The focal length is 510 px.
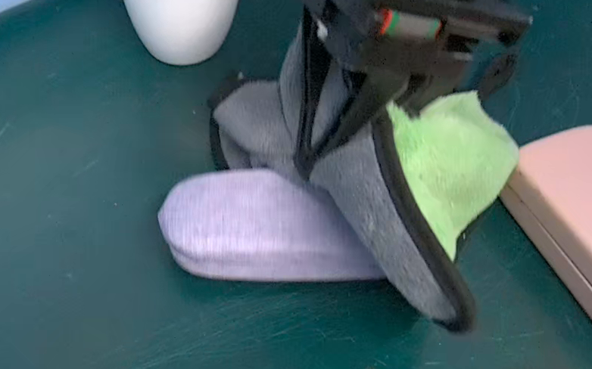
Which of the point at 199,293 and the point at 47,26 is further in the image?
the point at 47,26

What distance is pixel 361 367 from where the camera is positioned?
27.7 centimetres

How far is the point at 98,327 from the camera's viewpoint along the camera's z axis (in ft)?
0.885

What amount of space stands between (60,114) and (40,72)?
48 mm

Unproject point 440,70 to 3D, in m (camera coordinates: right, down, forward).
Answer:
(0.060, -0.043, 0.253)

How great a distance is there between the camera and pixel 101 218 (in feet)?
1.030

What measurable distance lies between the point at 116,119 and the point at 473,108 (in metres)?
0.229

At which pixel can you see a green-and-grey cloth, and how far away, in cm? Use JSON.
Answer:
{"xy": [449, 165], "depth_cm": 27.2}

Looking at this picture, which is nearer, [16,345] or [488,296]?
[16,345]

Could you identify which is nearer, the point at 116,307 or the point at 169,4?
the point at 116,307

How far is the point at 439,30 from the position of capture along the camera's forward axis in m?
0.236

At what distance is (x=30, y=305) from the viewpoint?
0.895ft

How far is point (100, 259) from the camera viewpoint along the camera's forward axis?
0.971ft

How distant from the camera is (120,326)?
0.893ft

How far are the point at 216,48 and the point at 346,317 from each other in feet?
0.725

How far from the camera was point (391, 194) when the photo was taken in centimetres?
24.4

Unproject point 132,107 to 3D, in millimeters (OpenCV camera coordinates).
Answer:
(-121, -51, 374)

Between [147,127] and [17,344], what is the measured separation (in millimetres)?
169
